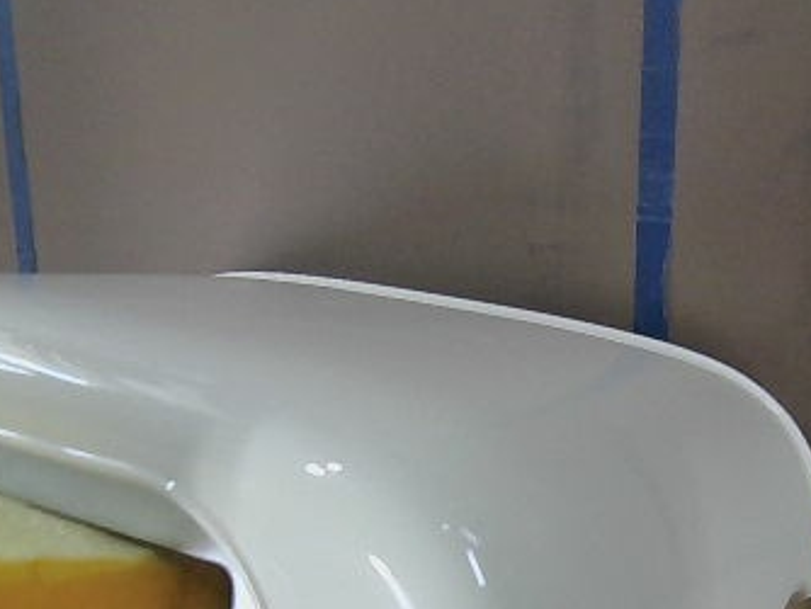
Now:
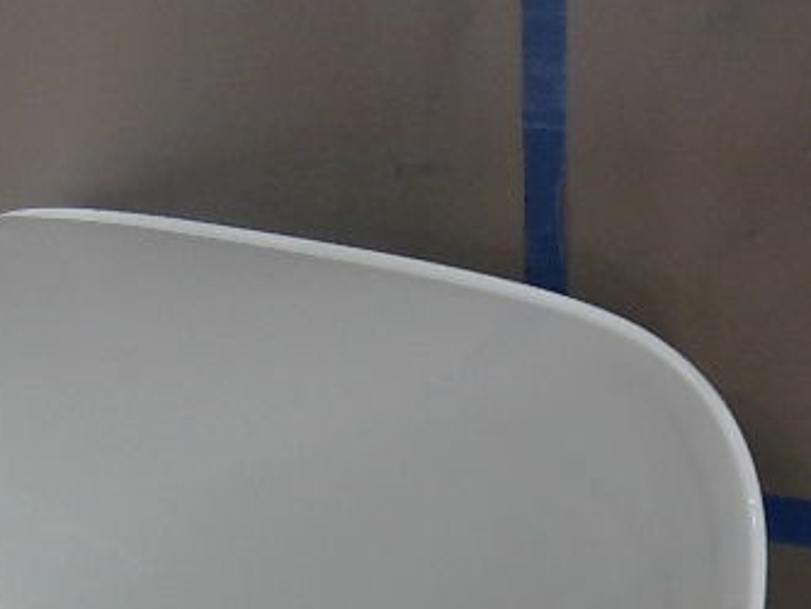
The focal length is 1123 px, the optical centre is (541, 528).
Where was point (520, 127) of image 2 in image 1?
[635, 218]
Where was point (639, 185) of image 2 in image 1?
[730, 265]
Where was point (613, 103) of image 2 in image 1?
[711, 202]
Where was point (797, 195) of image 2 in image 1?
out of view
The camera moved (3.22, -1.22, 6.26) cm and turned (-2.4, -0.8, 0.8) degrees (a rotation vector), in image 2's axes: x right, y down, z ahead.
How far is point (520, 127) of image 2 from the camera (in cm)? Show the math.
In image 1: (635, 218)
Lens distortion: small
With the camera's turn undone = (635, 218) rotated by (2.4, 0.8, -0.8) degrees = (647, 165)
Shift in x = 647 − 520 = 127 px
Pixels from centre = 647 − 541 = 106 px
Depth = (focal length × move right − pixels from centre × move ahead) / shift = (1123 × 3.22 − 106 × 6.26) / 127 = (3616.06 − 663.56) / 127 = 2952.5 / 127 = 23.2 cm
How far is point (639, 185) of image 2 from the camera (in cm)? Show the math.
In image 1: (730, 265)
Lens distortion: small
With the camera's turn undone = (730, 265) rotated by (2.4, 0.8, -0.8) degrees = (744, 211)
Shift in x = 744 − 639 = 105 px
Pixels from centre = 744 − 541 = 203 px
Depth = (focal length × move right − pixels from centre × move ahead) / shift = (1123 × 3.22 − 203 × 6.26) / 105 = (3616.06 − 1270.78) / 105 = 2345.28 / 105 = 22.3 cm
